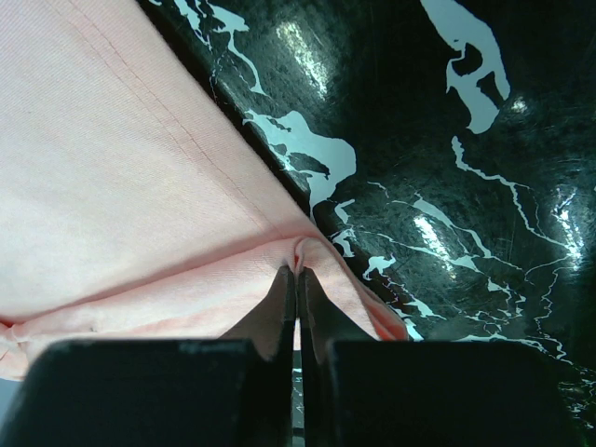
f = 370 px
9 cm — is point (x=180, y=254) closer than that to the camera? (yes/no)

No.

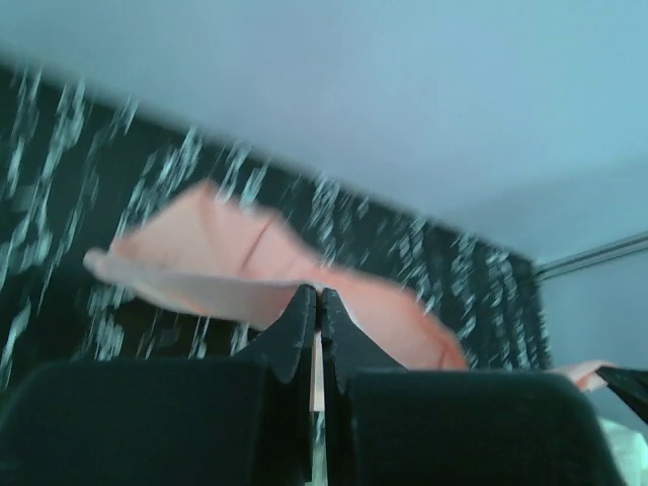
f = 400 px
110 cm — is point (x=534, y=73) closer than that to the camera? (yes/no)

Yes.

